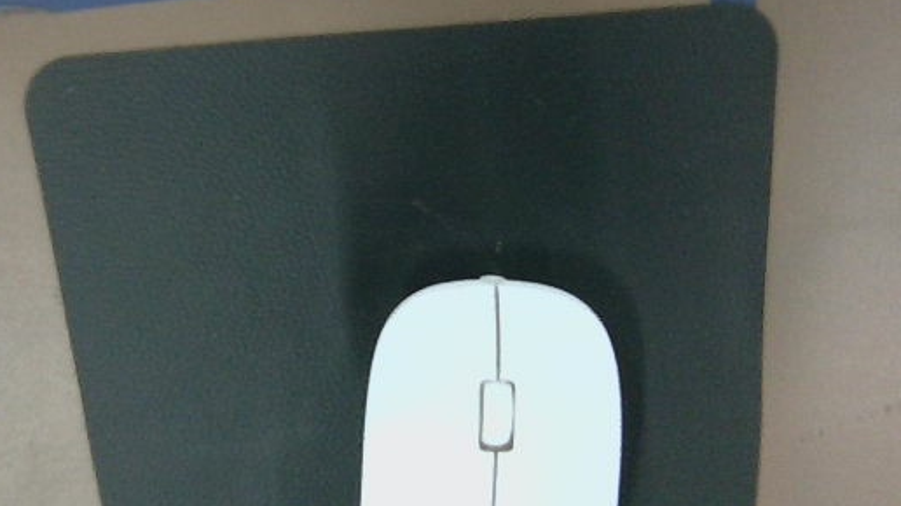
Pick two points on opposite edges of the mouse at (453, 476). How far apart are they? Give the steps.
Actual size ≈ 5.7 cm
Edges: (363, 473), (619, 483)
Apparent size = √((619 - 363)² + (483 - 473)²) = 256 px
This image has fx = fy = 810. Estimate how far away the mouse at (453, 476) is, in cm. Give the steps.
Depth = focal length · actual size / apparent size = 810 · 5.7 / 256 = 18.0 cm
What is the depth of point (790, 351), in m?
0.20
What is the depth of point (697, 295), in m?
0.19
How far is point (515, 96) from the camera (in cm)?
17.9
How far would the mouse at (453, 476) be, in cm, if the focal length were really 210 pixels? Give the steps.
Depth = focal length · actual size / apparent size = 210 · 5.7 / 256 = 4.7 cm
